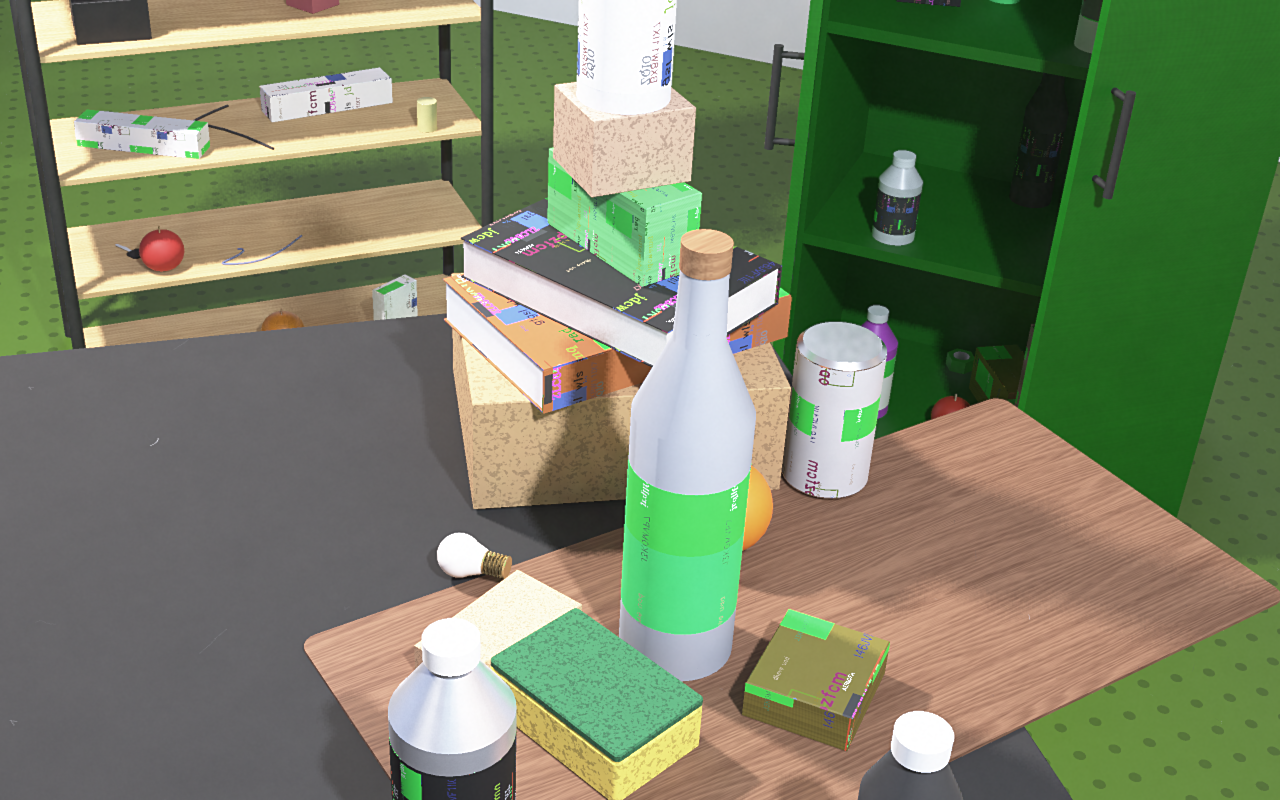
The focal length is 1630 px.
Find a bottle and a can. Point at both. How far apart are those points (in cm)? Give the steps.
Bottle: pixel (688, 478), depth ≈ 96.9 cm
Can: pixel (833, 409), depth ≈ 118.4 cm
Offset in the image plane ≈ 11.9 cm
Depth offset = 118.4 − 96.9 = 21.5 cm
Distance = √(offset in the image plane² + depth offset²) = √(11.9² + 21.5²) = 24.6 cm
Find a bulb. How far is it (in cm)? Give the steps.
Location: (471, 558)
Edges: (440, 546), (505, 578)
Apparent size = √((505 − 440)² + (578 − 546)²) = 72 px
Real size ≈ 4.9 cm
Depth = focal length × real size ÷ apparent size = 1630 × 4.9 ÷ 72 = 110.9 cm
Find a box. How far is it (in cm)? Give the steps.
Location: (622, 144)
Edges: (554, 137), (692, 145)
Apparent size = √((692 − 554)² + (145 − 137)²) = 138 px
Real size ≈ 10.0 cm
Depth = focal length × real size ÷ apparent size = 1630 × 10.0 ÷ 138 = 118.1 cm
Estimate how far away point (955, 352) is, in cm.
255.6
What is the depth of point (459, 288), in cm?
121.6
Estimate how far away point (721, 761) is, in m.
1.000
